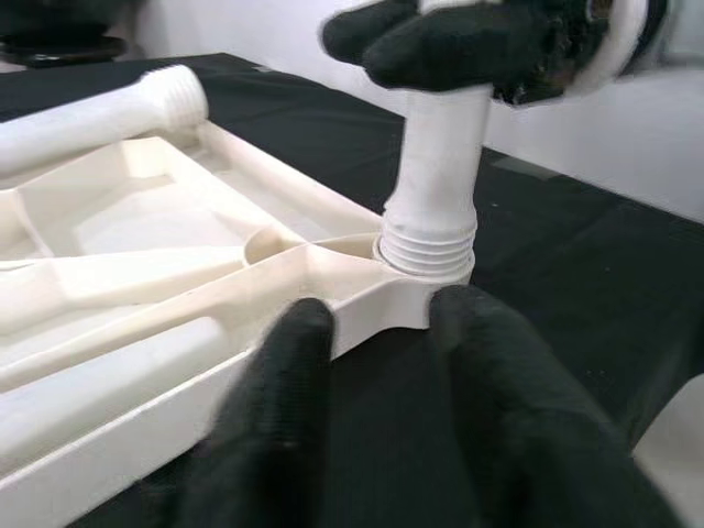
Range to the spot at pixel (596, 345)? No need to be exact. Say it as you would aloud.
ten inches
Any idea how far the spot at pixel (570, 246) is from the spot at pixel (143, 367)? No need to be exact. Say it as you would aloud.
twelve inches
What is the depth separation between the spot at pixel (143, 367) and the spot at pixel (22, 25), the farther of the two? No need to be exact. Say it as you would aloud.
twenty-eight inches
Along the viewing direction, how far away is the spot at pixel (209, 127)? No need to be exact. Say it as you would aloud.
sixteen inches
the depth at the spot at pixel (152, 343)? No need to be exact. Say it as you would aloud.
seven inches
